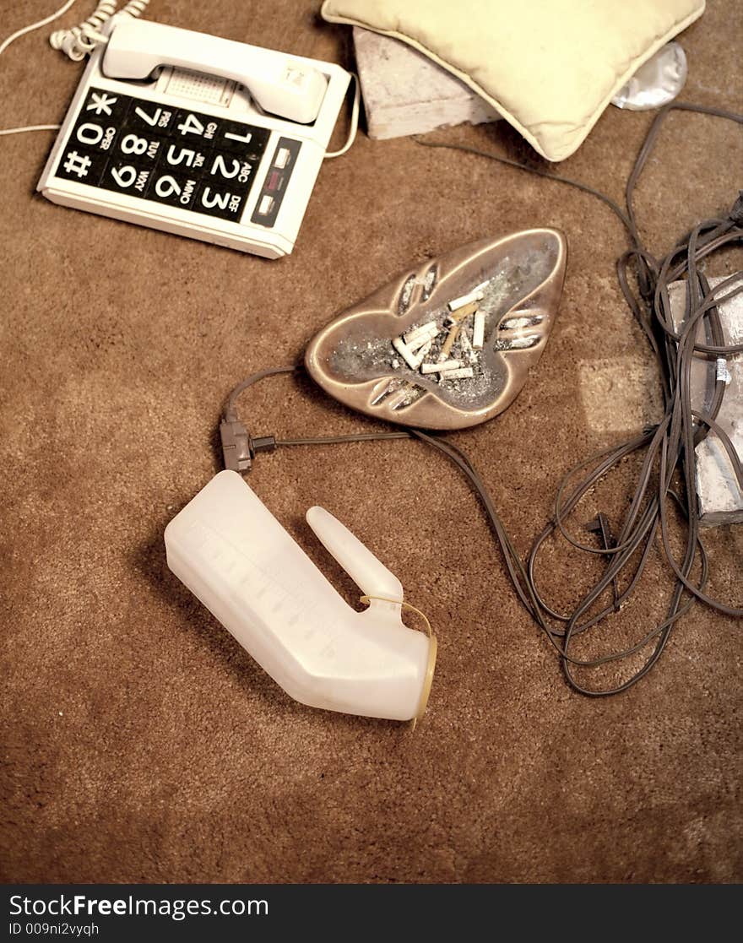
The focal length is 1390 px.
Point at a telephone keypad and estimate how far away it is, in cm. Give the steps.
Location: (163, 154)
Edges: (69, 137), (256, 170)
Apparent size = √((256 − 69)² + (170 − 137)²) = 190 px
True size ≈ 16.8 cm
Depth = focal length × true size ÷ apparent size = 1390 × 16.8 ÷ 190 = 122.9 cm
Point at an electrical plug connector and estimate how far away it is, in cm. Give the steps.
Location: (241, 444)
Edges: (219, 424), (253, 457)
Apparent size = √((253 − 219)² + (457 − 424)²) = 47 px
True size ≈ 4.1 cm
Depth = focal length × true size ÷ apparent size = 1390 × 4.1 ÷ 47 = 121.3 cm
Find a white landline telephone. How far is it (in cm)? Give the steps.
Location: (195, 137)
Edges: (62, 128), (325, 143)
Apparent size = √((325 − 62)² + (143 − 128)²) = 263 px
True size ≈ 23.3 cm
Depth = focal length × true size ÷ apparent size = 1390 × 23.3 ÷ 263 = 123.1 cm
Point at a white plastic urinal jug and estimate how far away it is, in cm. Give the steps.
Location: (300, 604)
Edges: (184, 507), (425, 706)
Apparent size = √((425 − 184)² + (706 − 507)²) = 313 px
True size ≈ 24.8 cm
Depth = focal length × true size ÷ apparent size = 1390 × 24.8 ÷ 313 = 110.1 cm
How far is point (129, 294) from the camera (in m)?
1.254
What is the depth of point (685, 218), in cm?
126.3
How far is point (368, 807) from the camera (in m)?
1.154
